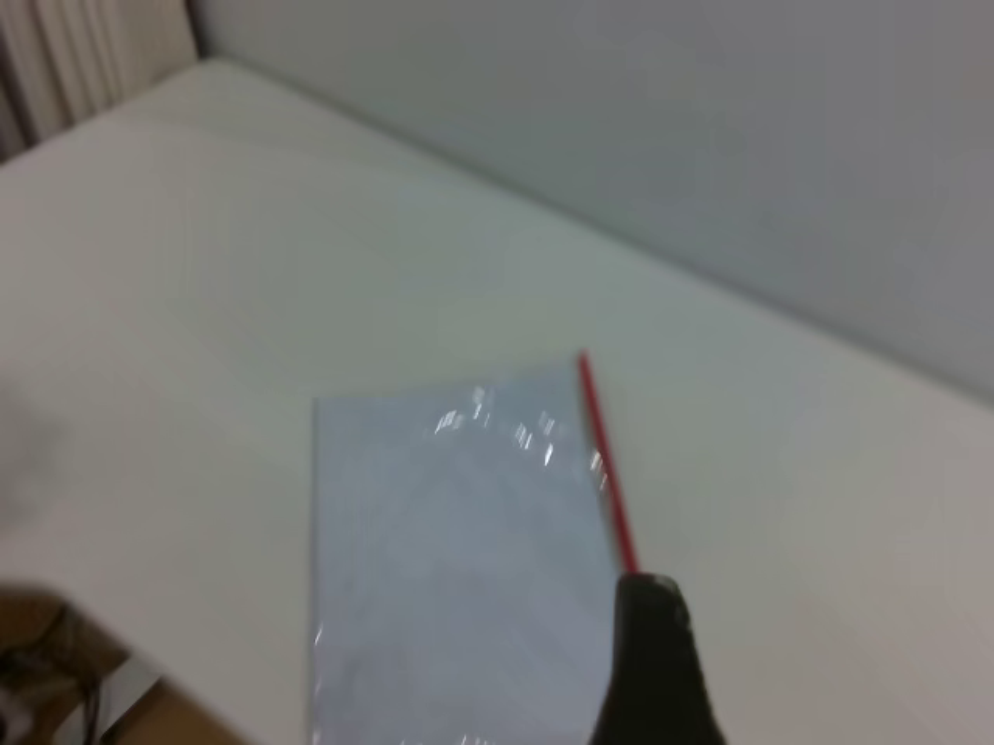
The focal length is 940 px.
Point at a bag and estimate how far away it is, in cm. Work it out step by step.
Location: (451, 545)
Edges: (314, 550), (631, 550)
Size in the image = 631 - 314 = 317 px
True size ~ 23.0 cm
Depth = focal length * true size / size in the image = 940 * 23.0 / 317 = 68.2 cm
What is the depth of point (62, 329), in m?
0.830
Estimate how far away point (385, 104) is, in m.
1.021
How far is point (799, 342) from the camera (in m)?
0.841
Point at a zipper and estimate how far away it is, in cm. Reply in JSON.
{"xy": [608, 466], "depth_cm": 73.9}
